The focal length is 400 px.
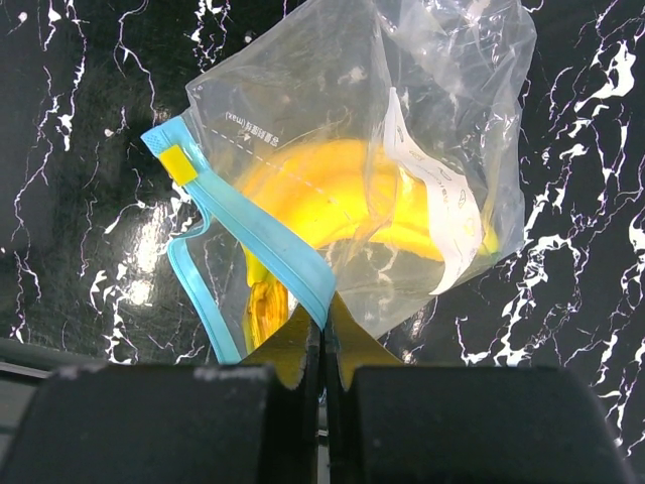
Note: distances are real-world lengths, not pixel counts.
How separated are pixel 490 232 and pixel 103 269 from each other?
32.4 cm

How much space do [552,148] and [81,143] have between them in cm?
37.0

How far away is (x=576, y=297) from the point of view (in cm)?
35.5

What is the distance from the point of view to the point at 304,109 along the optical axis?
296 millimetres

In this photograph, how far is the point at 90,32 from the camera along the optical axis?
27.6 centimetres

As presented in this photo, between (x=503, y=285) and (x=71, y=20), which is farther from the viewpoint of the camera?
(x=503, y=285)

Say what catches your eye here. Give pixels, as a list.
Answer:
- zipper (262, 237)
- bananas (343, 192)

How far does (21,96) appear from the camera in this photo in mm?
285

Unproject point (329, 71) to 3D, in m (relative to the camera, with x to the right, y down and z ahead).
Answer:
(0.002, -0.130, 0.291)

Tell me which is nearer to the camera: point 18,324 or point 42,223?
point 42,223

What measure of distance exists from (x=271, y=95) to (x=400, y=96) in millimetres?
97

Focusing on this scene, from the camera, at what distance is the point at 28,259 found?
1.045 ft

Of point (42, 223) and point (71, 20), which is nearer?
point (71, 20)

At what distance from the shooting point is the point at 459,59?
295 mm

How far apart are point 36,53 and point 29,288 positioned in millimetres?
184

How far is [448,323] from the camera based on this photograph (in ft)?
1.16

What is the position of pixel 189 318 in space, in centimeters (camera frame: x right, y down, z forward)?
(-11.8, 6.2, 34.0)

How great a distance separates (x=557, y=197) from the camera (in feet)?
1.07
